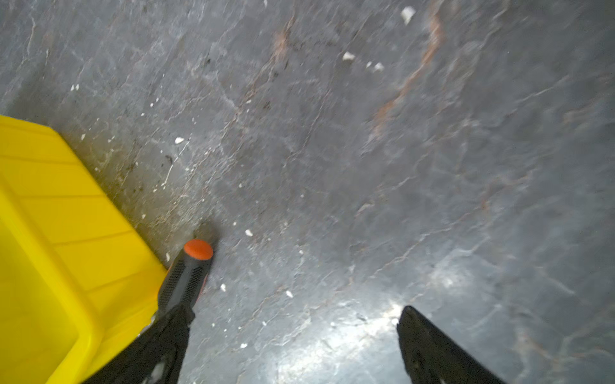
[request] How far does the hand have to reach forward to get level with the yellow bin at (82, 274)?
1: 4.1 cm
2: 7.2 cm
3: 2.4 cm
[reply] 1
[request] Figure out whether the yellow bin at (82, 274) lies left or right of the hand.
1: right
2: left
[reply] 2
